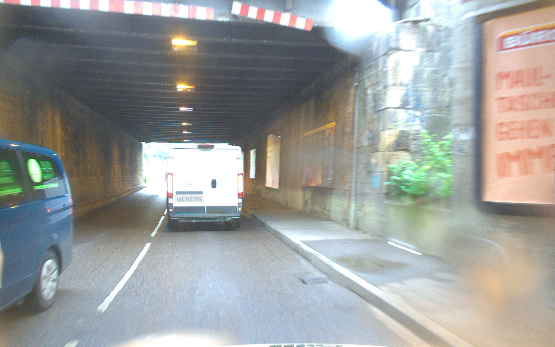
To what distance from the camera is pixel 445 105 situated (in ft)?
33.1

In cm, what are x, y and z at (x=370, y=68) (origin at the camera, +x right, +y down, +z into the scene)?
(209, -228, 1100)

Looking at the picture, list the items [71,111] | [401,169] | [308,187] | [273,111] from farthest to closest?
[273,111], [71,111], [308,187], [401,169]

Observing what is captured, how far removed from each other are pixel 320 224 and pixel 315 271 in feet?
17.7

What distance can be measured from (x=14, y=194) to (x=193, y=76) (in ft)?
38.9

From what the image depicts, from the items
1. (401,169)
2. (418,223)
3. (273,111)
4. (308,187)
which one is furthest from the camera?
(273,111)

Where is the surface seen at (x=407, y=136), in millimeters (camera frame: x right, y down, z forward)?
(2665, -696, 9894)

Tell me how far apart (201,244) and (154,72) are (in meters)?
7.40

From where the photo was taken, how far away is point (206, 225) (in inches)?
473

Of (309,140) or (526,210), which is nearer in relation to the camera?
(526,210)

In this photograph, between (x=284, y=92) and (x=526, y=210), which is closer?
(x=526, y=210)

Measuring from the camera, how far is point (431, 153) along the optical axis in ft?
28.0

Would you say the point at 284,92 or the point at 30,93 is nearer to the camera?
the point at 30,93

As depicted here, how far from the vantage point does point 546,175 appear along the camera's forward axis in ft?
20.7

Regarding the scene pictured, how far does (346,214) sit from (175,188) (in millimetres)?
4449

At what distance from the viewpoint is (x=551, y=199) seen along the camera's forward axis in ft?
20.5

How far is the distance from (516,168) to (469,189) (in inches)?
29.2

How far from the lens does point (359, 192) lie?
11.4 meters

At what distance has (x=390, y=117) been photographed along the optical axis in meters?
9.82

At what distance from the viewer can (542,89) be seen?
6.36 m

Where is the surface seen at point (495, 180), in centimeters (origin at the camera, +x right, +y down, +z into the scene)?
(310, 13, 678)

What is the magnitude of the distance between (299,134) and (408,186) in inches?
370

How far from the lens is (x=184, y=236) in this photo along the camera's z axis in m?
11.7
